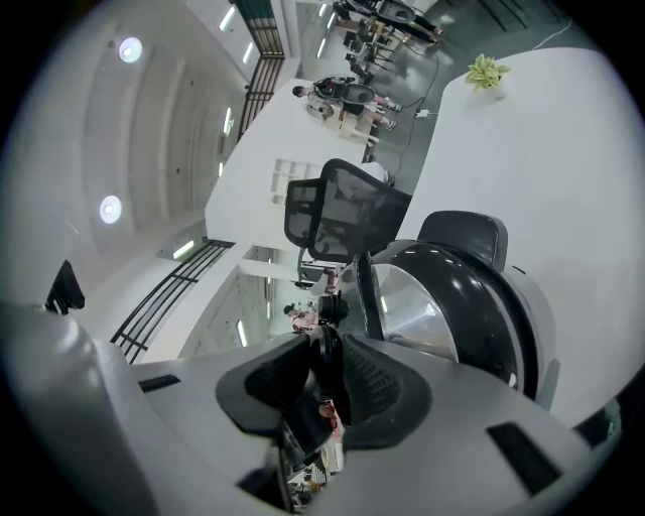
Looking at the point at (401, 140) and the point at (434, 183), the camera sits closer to the point at (434, 183).
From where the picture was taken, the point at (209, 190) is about 17.8 feet away.
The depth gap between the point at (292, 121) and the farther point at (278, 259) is 9.5 feet.
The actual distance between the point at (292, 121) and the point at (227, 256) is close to 11.2 feet.
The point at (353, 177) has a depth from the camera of 2.0 feet.
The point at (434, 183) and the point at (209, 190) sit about 26.3 feet from each other.
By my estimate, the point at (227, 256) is 10.7 feet from the camera.
